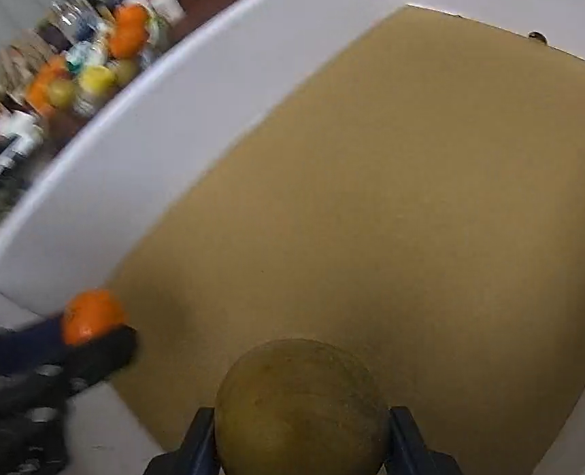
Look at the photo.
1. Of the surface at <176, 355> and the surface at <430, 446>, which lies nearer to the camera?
surface at <430, 446>
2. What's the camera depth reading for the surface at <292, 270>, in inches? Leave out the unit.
9.7
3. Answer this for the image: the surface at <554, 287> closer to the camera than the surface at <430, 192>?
yes
